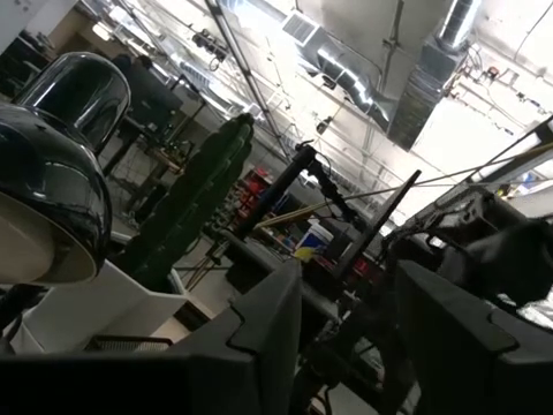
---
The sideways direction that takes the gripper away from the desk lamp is right.
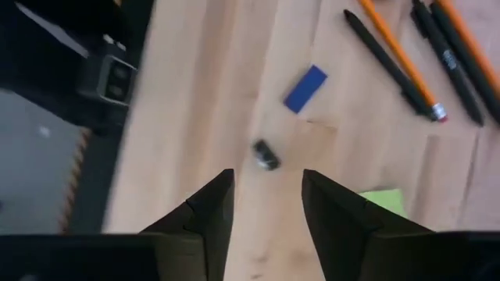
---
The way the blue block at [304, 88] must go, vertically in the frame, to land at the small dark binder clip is down.
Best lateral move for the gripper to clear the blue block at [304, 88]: left.
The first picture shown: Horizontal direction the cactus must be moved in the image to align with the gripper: right.
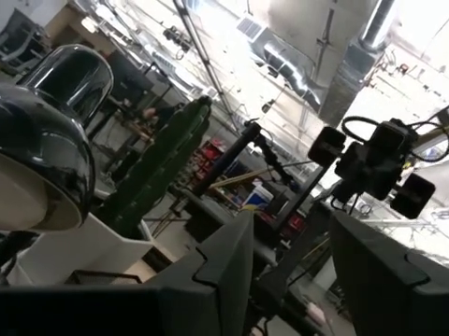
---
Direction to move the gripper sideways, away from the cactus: right.
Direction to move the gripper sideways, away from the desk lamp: right.
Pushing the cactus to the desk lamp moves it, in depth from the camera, closer
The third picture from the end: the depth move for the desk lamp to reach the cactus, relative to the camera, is farther
